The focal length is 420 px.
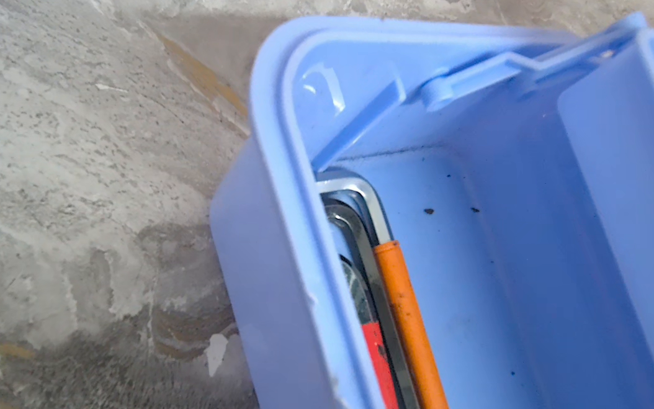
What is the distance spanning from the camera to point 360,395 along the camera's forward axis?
82mm

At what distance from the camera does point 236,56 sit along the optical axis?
0.176 metres

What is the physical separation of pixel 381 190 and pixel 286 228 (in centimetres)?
10.9

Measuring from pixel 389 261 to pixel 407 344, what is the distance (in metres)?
0.030

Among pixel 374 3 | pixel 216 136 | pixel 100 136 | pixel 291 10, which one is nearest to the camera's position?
pixel 100 136

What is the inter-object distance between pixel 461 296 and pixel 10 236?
175 mm

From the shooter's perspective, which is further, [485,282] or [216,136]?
[485,282]

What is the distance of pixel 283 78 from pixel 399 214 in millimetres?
106

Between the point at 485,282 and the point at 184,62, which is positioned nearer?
the point at 184,62

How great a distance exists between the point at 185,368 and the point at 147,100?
9.0 cm

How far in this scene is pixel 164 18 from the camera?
0.540ft

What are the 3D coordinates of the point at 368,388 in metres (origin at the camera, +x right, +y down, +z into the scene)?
(0.008, 0.035, 0.082)

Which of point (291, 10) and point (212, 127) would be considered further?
point (291, 10)

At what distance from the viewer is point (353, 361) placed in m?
0.083

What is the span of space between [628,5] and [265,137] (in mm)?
445

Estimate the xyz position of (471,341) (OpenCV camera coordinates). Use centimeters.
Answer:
(6.4, 5.8, 18.8)

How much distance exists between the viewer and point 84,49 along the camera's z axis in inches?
5.67

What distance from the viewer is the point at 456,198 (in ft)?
0.690

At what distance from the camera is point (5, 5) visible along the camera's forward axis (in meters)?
0.135

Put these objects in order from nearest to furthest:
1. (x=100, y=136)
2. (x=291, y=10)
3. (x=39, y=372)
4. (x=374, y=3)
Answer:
(x=39, y=372), (x=100, y=136), (x=291, y=10), (x=374, y=3)

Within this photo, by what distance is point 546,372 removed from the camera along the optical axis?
0.198 m

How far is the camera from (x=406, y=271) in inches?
6.41

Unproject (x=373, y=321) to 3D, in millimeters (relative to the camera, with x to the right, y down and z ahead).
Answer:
(17, 42, 157)
